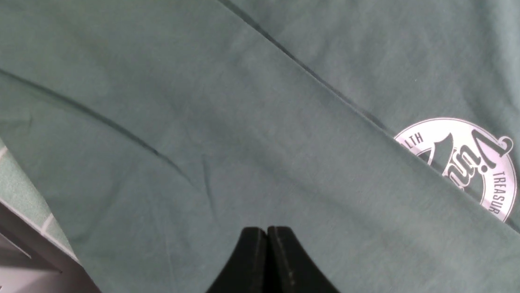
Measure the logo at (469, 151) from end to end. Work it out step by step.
Physical size: about 6.6 cm
Edges: (427, 120), (516, 187)
Size in pixels = sqrt((516 - 427)^2 + (187 - 120)^2) = 111 px
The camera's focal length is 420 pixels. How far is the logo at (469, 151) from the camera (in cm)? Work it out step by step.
Depth = focal length * physical size / size in pixels = 420 * 6.6 / 111 = 25.0 cm
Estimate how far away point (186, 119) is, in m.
0.261
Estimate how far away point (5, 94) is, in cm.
26.5
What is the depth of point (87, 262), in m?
0.267
